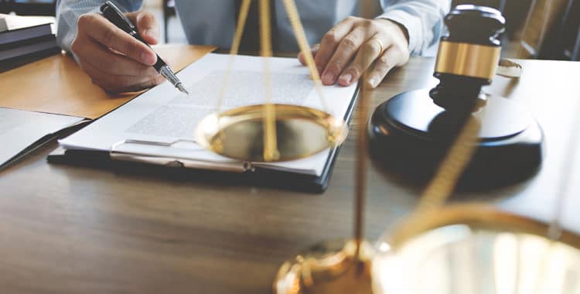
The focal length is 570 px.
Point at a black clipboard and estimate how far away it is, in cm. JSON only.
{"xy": [207, 174], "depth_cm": 45.0}
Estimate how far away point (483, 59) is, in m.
0.462
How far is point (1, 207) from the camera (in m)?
0.417
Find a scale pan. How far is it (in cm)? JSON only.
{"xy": [289, 132], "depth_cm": 38.0}
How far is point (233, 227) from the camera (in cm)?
39.1
